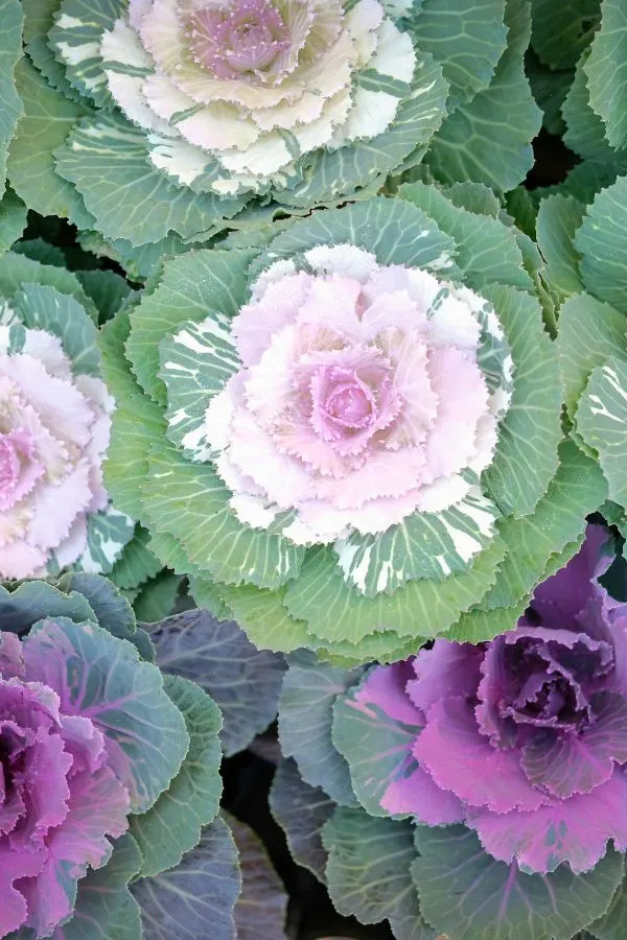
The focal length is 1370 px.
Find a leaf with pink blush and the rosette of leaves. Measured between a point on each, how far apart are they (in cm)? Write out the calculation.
Leaf with pink blush: pixel (112, 701), depth ≈ 81.9 cm
Rosette of leaves: pixel (340, 413), depth ≈ 74.9 cm
Offset in the image plane ≈ 21.6 cm
Depth offset = 81.9 - 74.9 = 7.0 cm
Straight-line distance = sqrt(offset in the image plane^2 + depth offset^2) = sqrt(21.6^2 + 7.0^2) = 22.7 cm
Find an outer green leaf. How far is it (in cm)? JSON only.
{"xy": [526, 408], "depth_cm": 76.3}
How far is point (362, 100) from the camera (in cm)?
82.7
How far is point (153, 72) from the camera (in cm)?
83.4
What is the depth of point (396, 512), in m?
0.764
